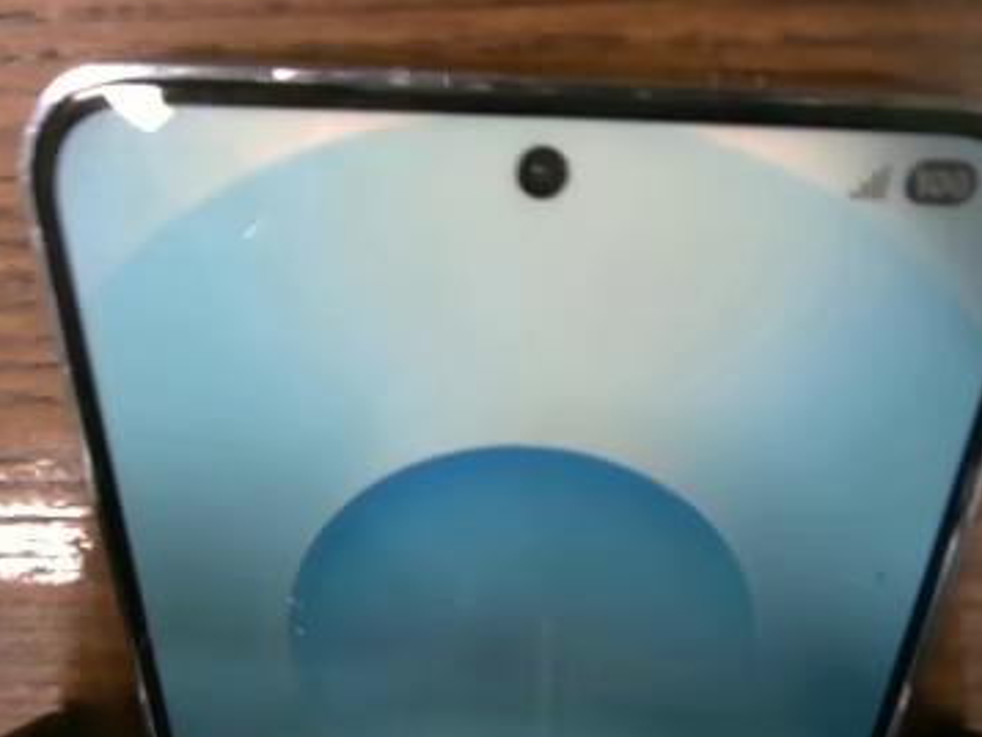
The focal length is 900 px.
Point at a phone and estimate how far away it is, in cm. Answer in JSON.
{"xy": [548, 350], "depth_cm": 6.9}
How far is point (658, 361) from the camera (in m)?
0.069
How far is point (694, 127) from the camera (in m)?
0.061
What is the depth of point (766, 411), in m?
0.071
